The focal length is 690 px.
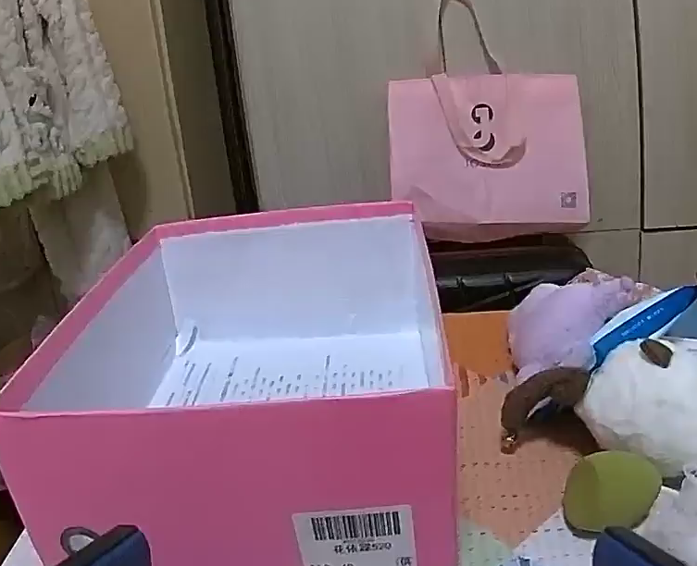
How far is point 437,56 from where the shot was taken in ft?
3.739

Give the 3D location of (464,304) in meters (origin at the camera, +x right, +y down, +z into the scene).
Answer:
(0.177, 0.031, 1.050)

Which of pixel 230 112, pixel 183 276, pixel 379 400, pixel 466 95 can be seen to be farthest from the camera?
pixel 230 112

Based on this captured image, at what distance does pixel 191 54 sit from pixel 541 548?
127.9 cm

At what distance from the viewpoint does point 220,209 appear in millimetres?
1470

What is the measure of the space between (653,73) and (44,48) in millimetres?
1082

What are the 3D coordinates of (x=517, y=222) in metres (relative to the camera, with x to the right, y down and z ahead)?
(0.264, -0.099, 1.065)

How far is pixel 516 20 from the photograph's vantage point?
110.9 cm

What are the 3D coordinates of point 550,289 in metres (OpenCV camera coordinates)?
(0.150, 0.003, 0.500)

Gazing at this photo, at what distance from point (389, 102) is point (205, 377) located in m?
0.723

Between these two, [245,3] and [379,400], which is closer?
[379,400]

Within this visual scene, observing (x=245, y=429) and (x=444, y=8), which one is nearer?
(x=245, y=429)

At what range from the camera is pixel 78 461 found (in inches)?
10.80

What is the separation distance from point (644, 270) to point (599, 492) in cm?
105.6

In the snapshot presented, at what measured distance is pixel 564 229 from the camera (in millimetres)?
1081

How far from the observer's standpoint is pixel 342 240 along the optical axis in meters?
0.528

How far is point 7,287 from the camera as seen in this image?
4.582 feet

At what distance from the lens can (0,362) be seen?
3.916 feet

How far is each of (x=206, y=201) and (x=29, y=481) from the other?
1.176m

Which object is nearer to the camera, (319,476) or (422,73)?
(319,476)

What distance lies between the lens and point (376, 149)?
120.3cm

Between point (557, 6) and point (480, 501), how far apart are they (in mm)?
996

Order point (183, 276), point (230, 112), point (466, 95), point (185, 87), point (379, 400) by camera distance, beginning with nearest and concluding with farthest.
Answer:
point (379, 400) → point (183, 276) → point (466, 95) → point (230, 112) → point (185, 87)
